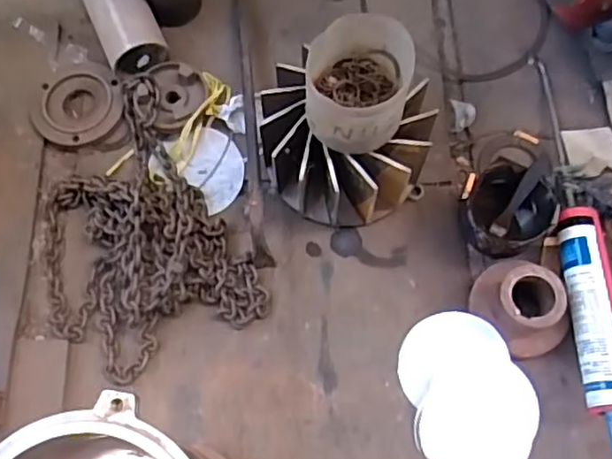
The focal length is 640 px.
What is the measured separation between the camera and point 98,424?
0.378 m

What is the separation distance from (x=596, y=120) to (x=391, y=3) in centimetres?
34.8

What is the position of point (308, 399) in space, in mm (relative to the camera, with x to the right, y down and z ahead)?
(2, 209, 791)

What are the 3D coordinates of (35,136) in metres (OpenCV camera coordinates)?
(-0.381, -0.131, 0.879)

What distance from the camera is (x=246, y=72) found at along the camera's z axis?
88.6cm

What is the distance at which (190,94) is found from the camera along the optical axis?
884 millimetres

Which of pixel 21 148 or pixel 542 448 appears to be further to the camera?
pixel 21 148

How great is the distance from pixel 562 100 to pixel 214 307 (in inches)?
23.18

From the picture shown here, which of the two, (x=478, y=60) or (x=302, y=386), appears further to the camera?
(x=478, y=60)

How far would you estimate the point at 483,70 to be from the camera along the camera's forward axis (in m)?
0.954

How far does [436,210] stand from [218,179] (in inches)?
11.93

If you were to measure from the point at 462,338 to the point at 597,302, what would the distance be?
0.162 m

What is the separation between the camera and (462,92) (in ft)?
3.081

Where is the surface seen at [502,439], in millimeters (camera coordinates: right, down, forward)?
(235, 251, 780)

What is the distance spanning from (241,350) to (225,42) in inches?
17.88

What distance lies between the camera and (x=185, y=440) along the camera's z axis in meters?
0.765

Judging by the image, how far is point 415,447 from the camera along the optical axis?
0.773 metres

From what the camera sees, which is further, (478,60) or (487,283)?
(478,60)

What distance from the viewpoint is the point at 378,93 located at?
738 millimetres

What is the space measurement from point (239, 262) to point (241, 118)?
0.206m

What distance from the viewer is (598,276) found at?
784 mm
